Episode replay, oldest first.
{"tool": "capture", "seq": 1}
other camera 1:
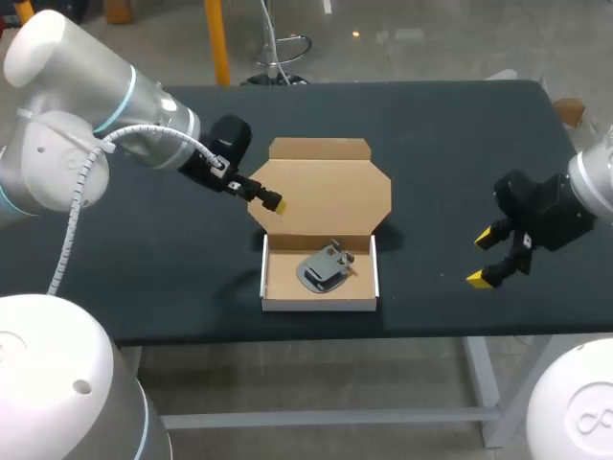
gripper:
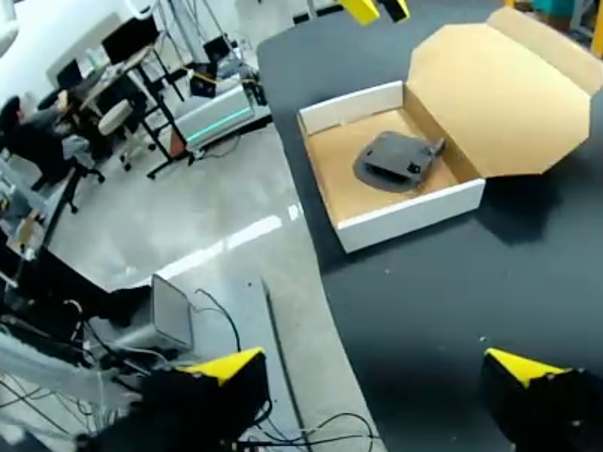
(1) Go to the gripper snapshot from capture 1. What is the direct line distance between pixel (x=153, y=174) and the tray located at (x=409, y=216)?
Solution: around 80.1 inches
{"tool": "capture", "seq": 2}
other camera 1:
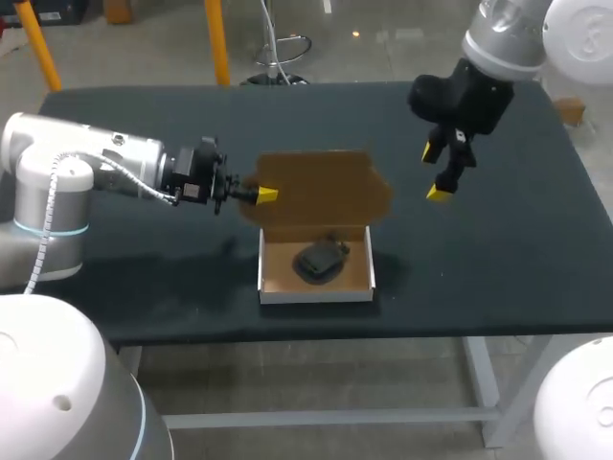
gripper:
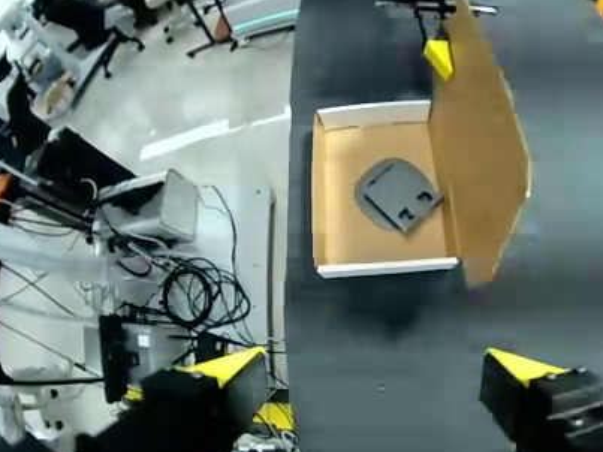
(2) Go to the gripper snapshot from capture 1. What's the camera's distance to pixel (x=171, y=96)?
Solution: around 107.4 inches
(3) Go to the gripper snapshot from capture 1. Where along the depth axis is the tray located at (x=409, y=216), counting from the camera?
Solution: around 10.5 inches
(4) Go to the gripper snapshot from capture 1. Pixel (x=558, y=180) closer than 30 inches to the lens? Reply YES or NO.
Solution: YES
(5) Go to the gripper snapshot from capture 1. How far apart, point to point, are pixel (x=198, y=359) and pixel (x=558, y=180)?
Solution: around 44.3 inches
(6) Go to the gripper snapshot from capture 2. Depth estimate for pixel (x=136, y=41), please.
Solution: around 81.9 inches
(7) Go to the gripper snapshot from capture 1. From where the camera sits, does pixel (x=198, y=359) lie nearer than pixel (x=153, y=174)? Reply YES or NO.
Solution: YES
